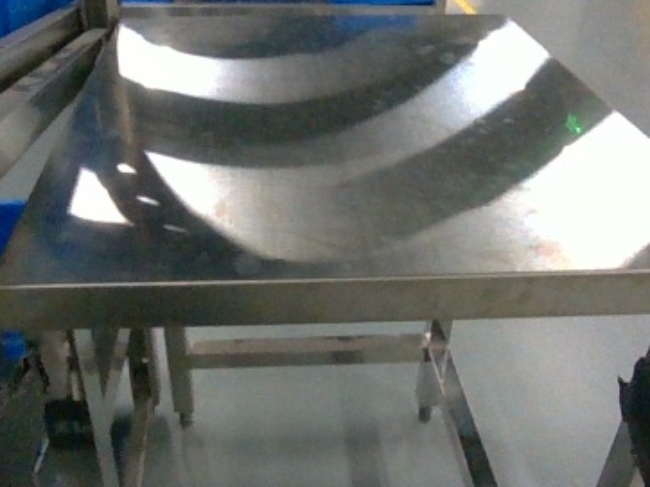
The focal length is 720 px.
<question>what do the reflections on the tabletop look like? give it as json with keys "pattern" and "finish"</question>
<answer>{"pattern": "curved light and dark bands", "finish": "shiny"}</answer>
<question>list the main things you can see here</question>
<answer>metal table, metal rails, blue objects, grey floor</answer>
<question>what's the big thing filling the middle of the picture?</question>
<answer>it's a shiny metal table.</answer>
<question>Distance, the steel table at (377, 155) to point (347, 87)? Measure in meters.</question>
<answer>That's roughly 0.171 m.</answer>
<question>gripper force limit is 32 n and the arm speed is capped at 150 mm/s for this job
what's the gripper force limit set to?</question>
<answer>32 n</answer>
